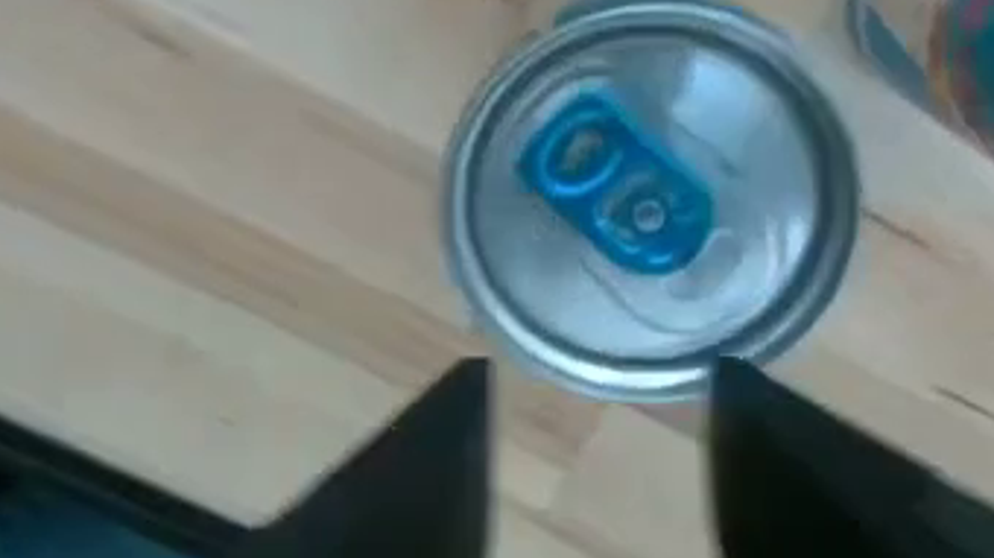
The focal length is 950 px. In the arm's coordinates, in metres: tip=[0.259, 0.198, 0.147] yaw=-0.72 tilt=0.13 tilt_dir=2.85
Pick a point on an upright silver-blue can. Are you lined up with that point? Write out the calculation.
Upright silver-blue can: at (653, 205)
Spot straight below the gripper: (619, 328)
Offset right in the picture: about 0.004 m
Offset up in the picture: about 0.018 m
Picture right, in the arm's axes = (cos(yaw), sin(yaw)) = (cos(-0.72), sin(-0.72)) = (0.752, -0.659)
Picture up, in the arm's axes = (-sin(yaw), cos(yaw)) = (0.659, 0.752)
Move = offset right * picture right + offset up * picture up = 0.004 * (0.752, -0.659) + 0.018 * (0.659, 0.752) = (0.015, 0.011) m
Goal = tip + move = (0.259, 0.198) + (0.015, 0.011) = (0.274, 0.209) m
Distance to move = sqrt(0.015^2 + 0.011^2) = 0.019 m
Lined up (within 0.02 m)? 0.019 < 0.02, so yes
